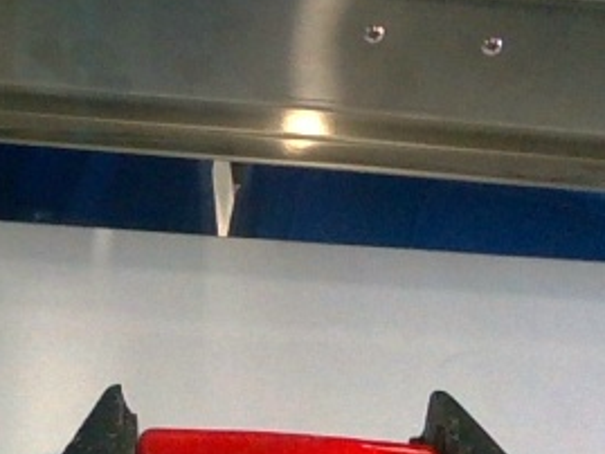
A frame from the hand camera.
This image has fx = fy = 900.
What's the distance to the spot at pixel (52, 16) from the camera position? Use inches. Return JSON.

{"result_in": 15.6}

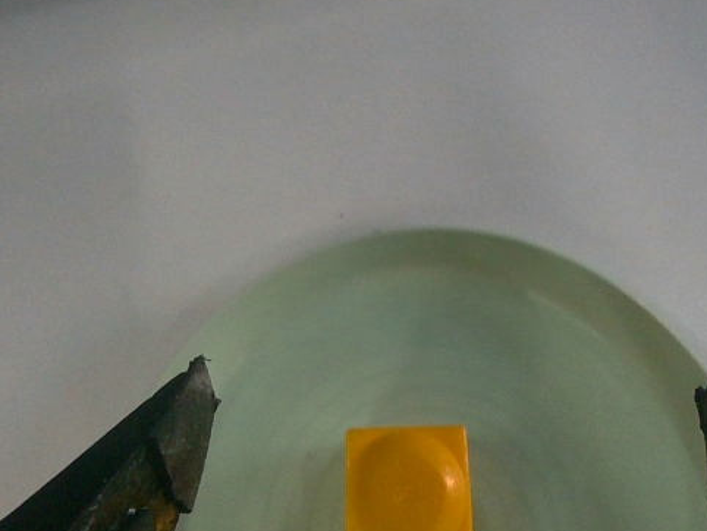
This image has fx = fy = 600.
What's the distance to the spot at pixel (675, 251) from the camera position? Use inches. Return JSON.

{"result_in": 7.8}

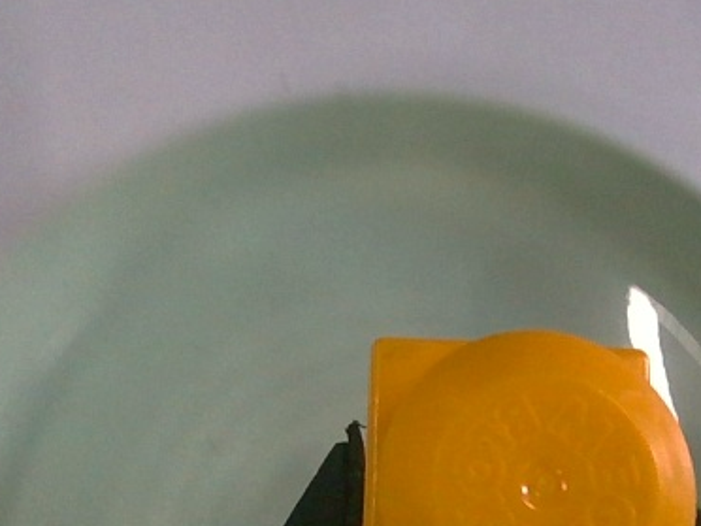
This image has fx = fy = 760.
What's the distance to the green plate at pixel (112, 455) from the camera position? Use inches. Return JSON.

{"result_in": 5.6}

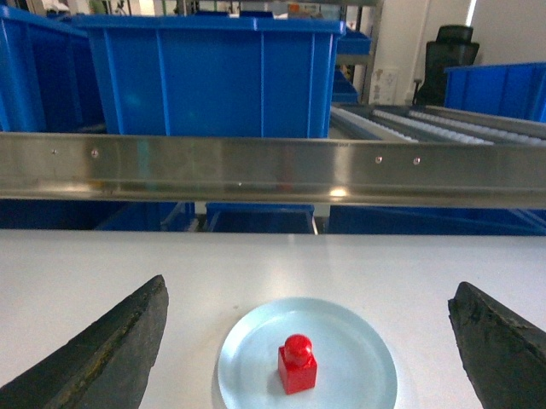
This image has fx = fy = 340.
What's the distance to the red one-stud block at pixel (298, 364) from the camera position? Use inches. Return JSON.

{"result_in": 12.8}

